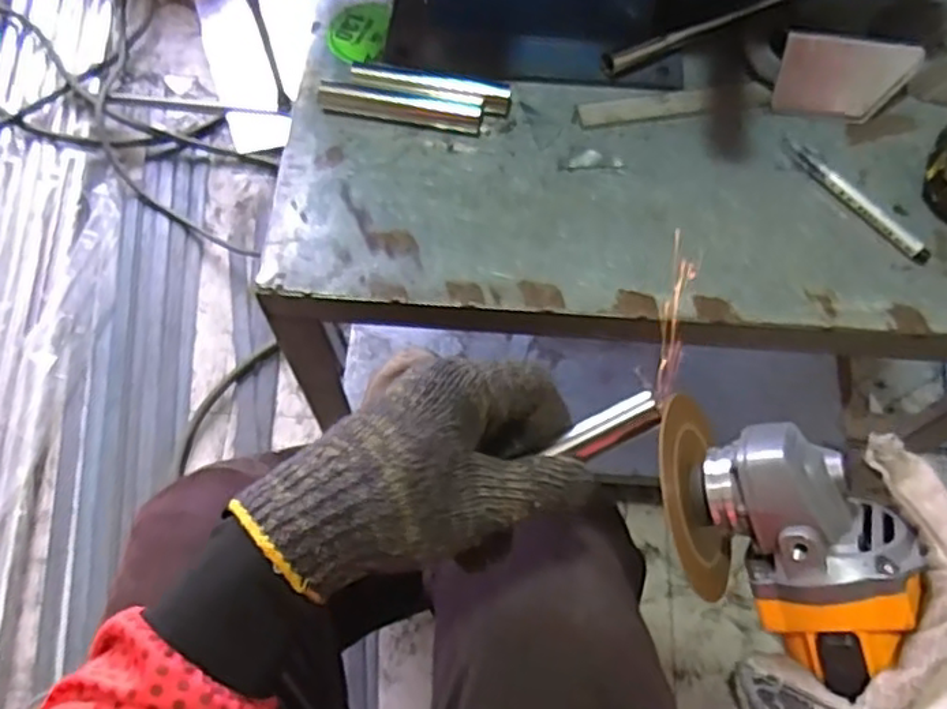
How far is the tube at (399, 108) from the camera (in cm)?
60.4
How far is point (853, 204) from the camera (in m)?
0.581
